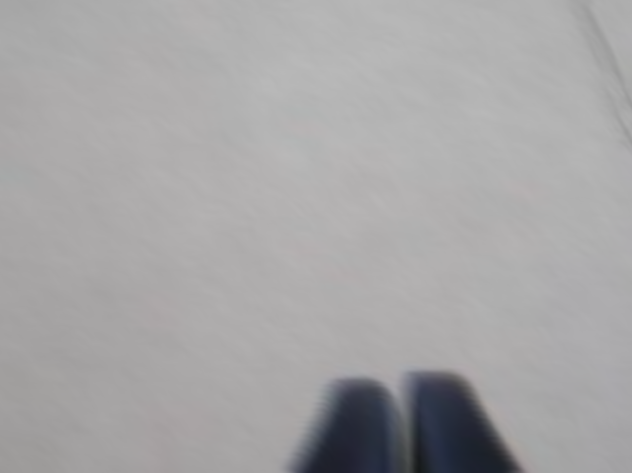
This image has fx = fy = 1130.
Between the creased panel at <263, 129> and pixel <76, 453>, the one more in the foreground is pixel <76, 453>.
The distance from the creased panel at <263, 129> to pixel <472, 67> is 0.066 meters.
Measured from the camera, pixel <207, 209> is 0.318 meters away.
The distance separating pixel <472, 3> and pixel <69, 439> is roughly 0.176 meters.
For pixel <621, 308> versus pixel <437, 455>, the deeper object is pixel <621, 308>.
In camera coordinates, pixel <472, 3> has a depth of 0.350 meters.
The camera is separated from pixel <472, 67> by 0.339 meters.
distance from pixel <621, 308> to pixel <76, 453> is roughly 0.144 meters
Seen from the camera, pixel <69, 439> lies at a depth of 0.289 meters.
